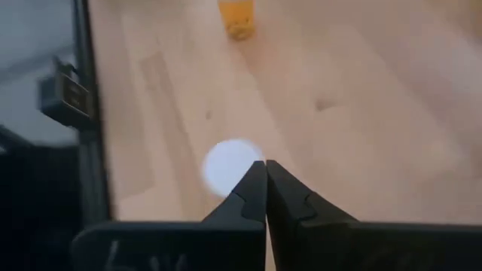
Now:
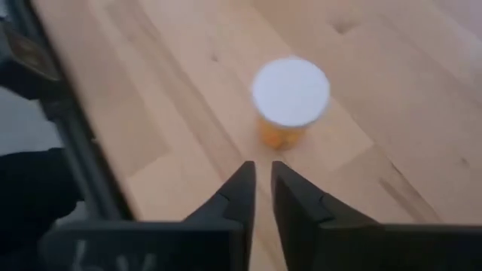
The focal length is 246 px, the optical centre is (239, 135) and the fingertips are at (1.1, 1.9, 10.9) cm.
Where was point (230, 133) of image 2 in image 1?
[203, 178]
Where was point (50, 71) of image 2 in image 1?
[88, 109]
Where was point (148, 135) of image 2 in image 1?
[144, 169]
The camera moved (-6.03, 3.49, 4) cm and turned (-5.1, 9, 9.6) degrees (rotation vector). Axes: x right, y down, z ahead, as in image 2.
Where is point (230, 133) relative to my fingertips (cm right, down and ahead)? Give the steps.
Same point in image 1: (203, 178)
Lens distortion: small
Corrected for the turn = (203, 178) rotated by (5.1, -9, -9.6) degrees = (169, 166)
Shift in x = 169 - 230 = -61 px
Pixels from centre = 169 - 239 = -70 px
Depth = (focal length × move right - pixels from centre × move ahead) / shift = (246 × (-6.03) - (-70) × 4) / (-61) = (-1483.38 - (-280)) / (-61) = -1203.38 / (-61) = 19.7 cm
Right of the camera = (x - centre x) × depth / focal length = (230 - 239) × 19.7 / 246 = -0.7 cm
Down from the camera = (y - centre y) × depth / focal length = (133 - 135) × 19.7 / 246 = -0.2 cm
From the fingertips = (right, down, depth) - fingertips = (-0.7, -0.2, 19.7) - (1.1, 1.9, 10.9) = (-1.8, -2.1, 8.8) cm
Between the fingers? no
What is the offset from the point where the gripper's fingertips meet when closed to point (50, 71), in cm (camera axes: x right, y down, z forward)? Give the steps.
Same point in image 1: (88, 109)
Lens distortion: small
Corrected for the turn = (88, 109) rotated by (5.1, -9, -9.6) degrees = (22, 115)
Shift in y = 115 - 71 = 44 px
Pixels from centre = 115 - 135 = -20 px
Depth = (focal length × move down - pixels from centre × move ahead) / shift = (246 × 3.49 - (-20) × 4) / 44 = (858.54 - (-80)) / 44 = 938.54 / 44 = 21.3 cm
Right of the camera ≈ -16.6 cm
Down from the camera ≈ -5.6 cm
From the fingertips = (right, down, depth) - fingertips = (-16.6, -5.6, 21.3) - (1.1, 1.9, 10.9) = (-17.7, -7.5, 10.4) cm
Between the fingers? no
